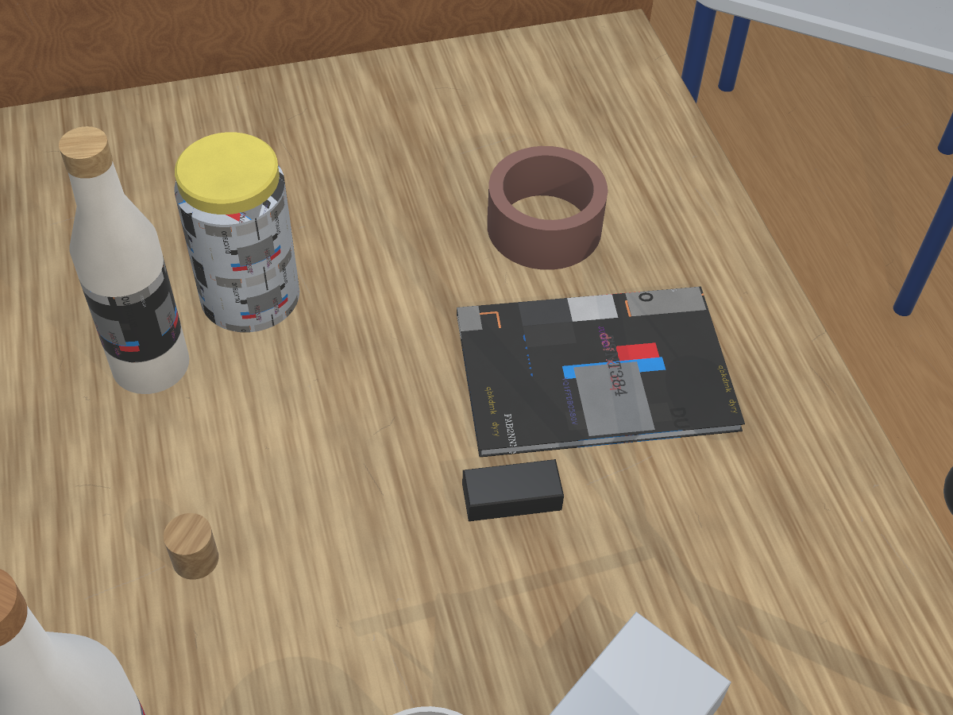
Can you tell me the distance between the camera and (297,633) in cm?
82.8

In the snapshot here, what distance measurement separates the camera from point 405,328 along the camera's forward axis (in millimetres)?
991

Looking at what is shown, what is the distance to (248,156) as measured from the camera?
0.893m

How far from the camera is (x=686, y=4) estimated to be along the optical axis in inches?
89.43

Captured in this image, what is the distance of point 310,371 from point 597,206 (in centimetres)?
27.2

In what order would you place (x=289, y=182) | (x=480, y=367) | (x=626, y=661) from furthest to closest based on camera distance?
(x=289, y=182) → (x=480, y=367) → (x=626, y=661)

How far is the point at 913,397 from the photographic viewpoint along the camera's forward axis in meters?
1.734

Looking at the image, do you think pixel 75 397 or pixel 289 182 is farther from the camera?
pixel 289 182

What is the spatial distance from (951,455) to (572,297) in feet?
2.950

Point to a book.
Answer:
(595,371)

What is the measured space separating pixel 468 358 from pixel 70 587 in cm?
33.6

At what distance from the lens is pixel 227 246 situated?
2.943ft

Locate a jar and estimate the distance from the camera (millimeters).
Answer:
[237,230], 885 millimeters

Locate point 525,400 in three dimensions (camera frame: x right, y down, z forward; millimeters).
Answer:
(37, 32, 937)

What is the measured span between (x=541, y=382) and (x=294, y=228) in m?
0.266

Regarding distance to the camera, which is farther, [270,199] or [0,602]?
[270,199]

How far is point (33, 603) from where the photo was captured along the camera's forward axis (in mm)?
836

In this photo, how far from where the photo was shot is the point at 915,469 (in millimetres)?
1660

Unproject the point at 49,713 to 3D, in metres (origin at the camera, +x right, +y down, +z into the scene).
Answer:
(-0.195, 0.163, 0.563)
